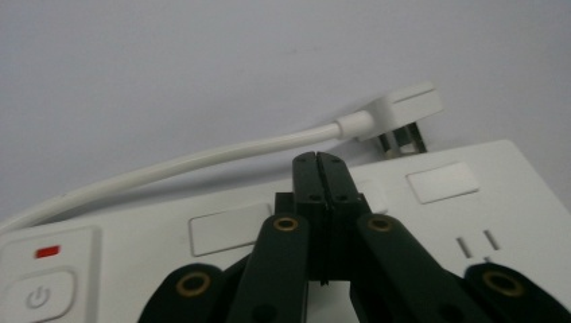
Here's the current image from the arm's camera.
Q: Find the distance between the small red indicator at 47,250 and the power button at 41,295.
A: ~1.3 centimetres
Q: How far is the small red indicator at 47,250 from where the picture was taken?
A: ~9.2 centimetres
Q: distance camera the power button at 41,295
A: ~8.6 centimetres
Q: Work out how much farther the point at 535,18 lies from the camera than the point at 387,100 does.
A: ~11.9 centimetres
Q: How far away does the point at 512,59 sit from the point where this was shot?
A: ~21.6 centimetres
Q: How far is the point at 360,225 from where the picture was taken?
A: ~7.1 centimetres
Q: Not the pixel distance, the real one: how far is the point at 512,59 from the point at 535,18?
A: ~7.5 centimetres
Q: Estimate, in the real 3D scene, the distance from the point at 72,248 to the point at 519,129.
A: ~23.4 centimetres
